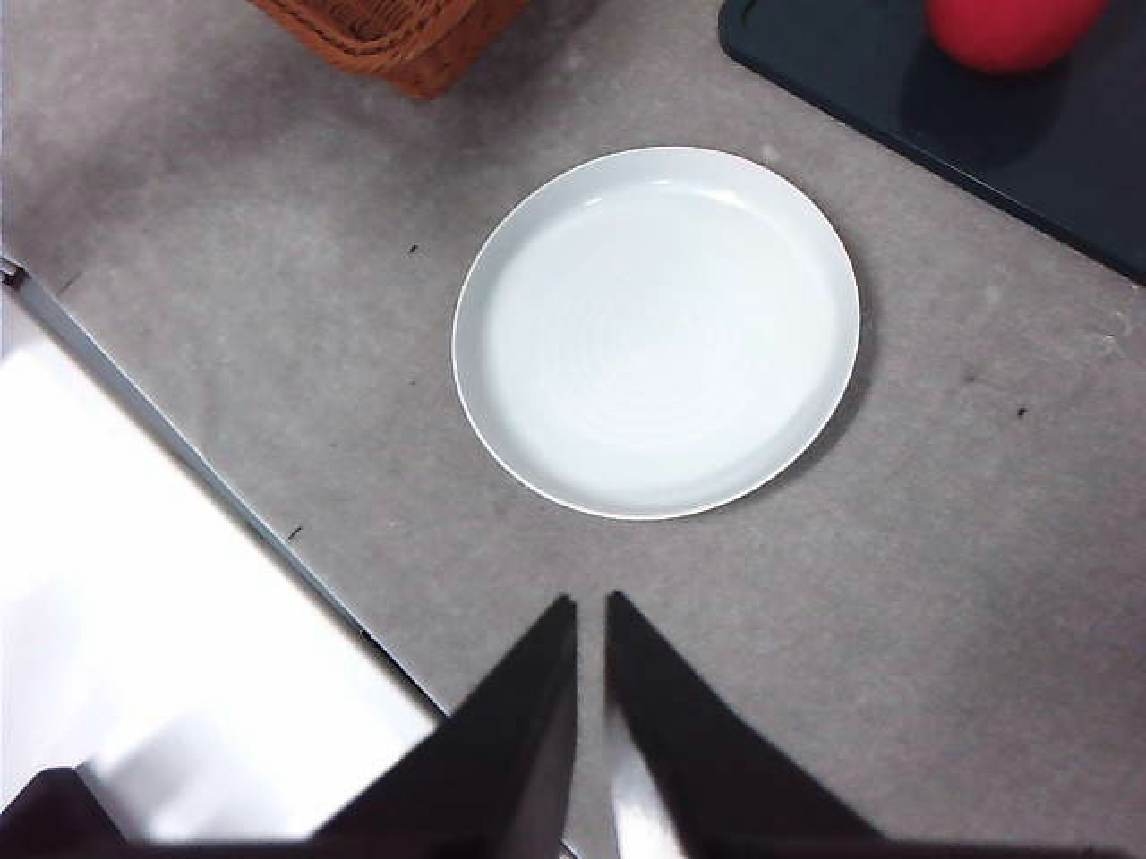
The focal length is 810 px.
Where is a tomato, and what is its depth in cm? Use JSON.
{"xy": [1012, 31], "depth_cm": 34.2}
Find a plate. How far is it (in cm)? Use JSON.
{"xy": [658, 333], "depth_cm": 38.0}
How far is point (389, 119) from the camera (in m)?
0.460
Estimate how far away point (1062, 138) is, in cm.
36.7
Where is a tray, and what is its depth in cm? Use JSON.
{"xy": [1039, 153], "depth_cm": 36.7}
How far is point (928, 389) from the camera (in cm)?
34.9
